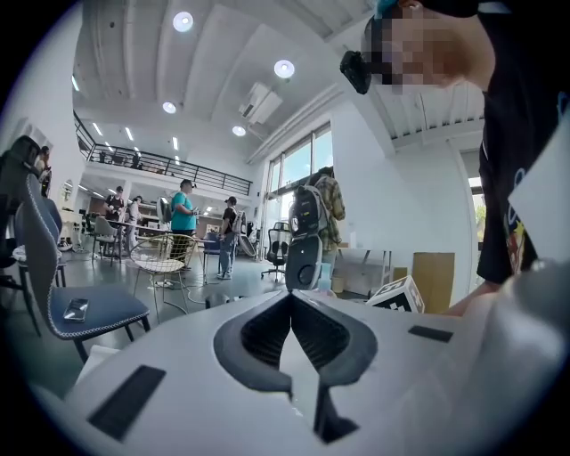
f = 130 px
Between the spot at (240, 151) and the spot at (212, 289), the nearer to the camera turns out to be the spot at (212, 289).
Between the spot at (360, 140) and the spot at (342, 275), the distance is 9 feet.
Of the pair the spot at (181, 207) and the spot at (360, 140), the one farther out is the spot at (360, 140).
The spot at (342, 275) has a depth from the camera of 7 feet.
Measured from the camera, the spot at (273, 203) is 15 feet away.
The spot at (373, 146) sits 7 feet from the camera.
